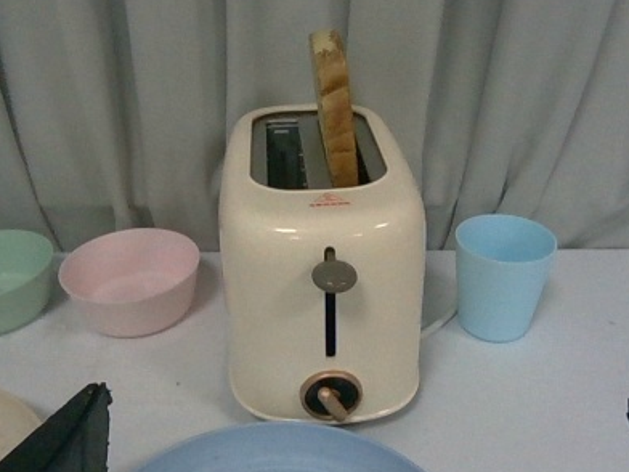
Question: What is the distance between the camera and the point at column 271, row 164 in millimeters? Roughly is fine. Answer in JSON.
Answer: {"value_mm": 443}

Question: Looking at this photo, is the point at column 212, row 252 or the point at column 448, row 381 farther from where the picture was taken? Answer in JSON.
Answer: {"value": "point at column 212, row 252"}

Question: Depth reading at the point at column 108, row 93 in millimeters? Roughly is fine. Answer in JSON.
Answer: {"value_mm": 521}

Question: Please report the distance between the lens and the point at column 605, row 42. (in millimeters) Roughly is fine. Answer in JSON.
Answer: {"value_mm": 506}

